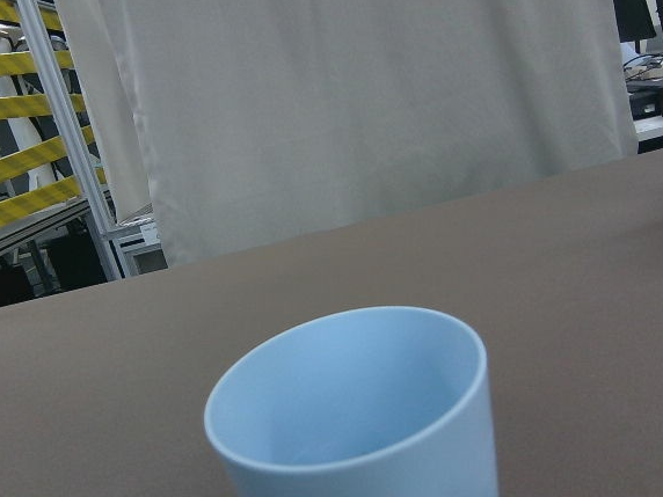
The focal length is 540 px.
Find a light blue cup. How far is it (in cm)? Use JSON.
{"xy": [330, 422], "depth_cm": 21.9}
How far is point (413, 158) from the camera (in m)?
1.165
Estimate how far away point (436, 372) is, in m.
0.205
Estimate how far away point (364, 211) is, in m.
1.193
